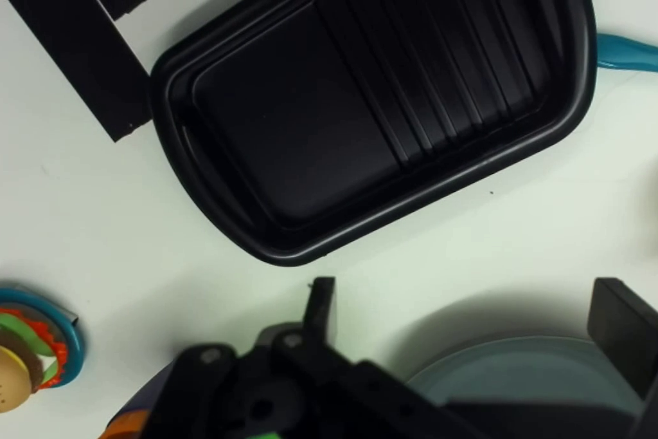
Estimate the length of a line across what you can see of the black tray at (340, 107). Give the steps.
Real size ~ 24.7 cm
Edges: (158, 132), (569, 132)
Apparent size = 569 - 158 = 411 px
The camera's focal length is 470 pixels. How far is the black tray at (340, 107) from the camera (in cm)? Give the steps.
Depth = focal length * real size / apparent size = 470 * 24.7 / 411 = 28.2 cm
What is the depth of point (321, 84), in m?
0.299
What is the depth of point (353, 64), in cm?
29.2
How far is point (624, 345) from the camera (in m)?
0.138
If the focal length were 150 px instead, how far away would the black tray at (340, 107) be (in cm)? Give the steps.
Depth = focal length * real size / apparent size = 150 * 24.7 / 411 = 9.0 cm
